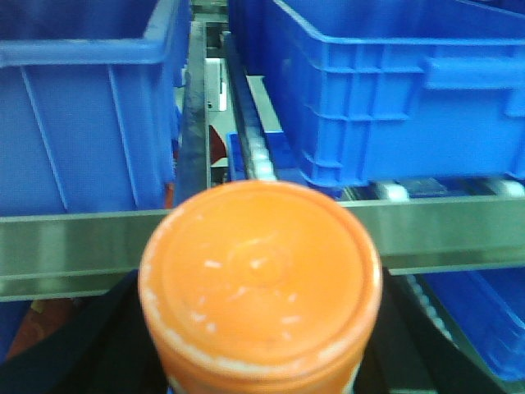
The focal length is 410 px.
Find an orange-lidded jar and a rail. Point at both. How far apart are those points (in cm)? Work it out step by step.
Orange-lidded jar: at (258, 280), depth ~ 8.2 cm
Rail: at (75, 247), depth ~ 38.9 cm
Gap in the image plane ~ 17.6 cm
Depth gap = 38.9 - 8.2 = 30.7 cm
Distance = sqrt(gap in the image plane**2 + depth gap**2) = sqrt(17.6**2 + 30.7**2) = 35.4 cm
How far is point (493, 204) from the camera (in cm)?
46.0
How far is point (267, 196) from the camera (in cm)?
9.8
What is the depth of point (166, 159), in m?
0.40
